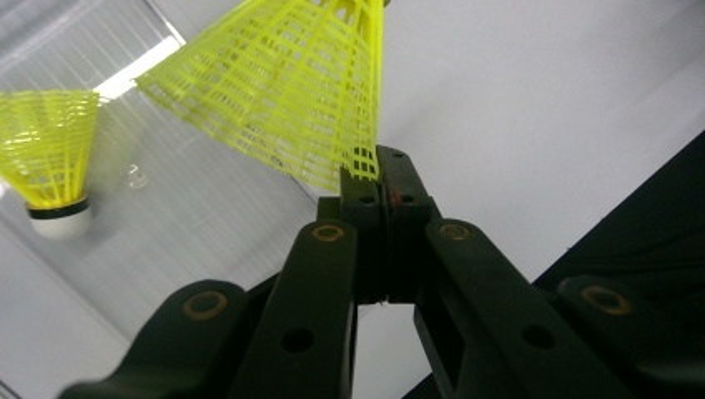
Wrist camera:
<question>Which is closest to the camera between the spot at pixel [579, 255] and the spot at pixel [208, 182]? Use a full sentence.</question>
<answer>Between the spot at pixel [579, 255] and the spot at pixel [208, 182], the lens is nearest to the spot at pixel [208, 182].</answer>
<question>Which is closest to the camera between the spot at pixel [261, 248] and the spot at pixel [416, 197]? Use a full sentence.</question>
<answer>Between the spot at pixel [261, 248] and the spot at pixel [416, 197], the lens is nearest to the spot at pixel [416, 197].</answer>
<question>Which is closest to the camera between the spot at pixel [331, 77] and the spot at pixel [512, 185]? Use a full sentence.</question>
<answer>Between the spot at pixel [331, 77] and the spot at pixel [512, 185], the lens is nearest to the spot at pixel [331, 77].</answer>
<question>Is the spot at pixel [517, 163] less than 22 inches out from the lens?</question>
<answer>yes</answer>
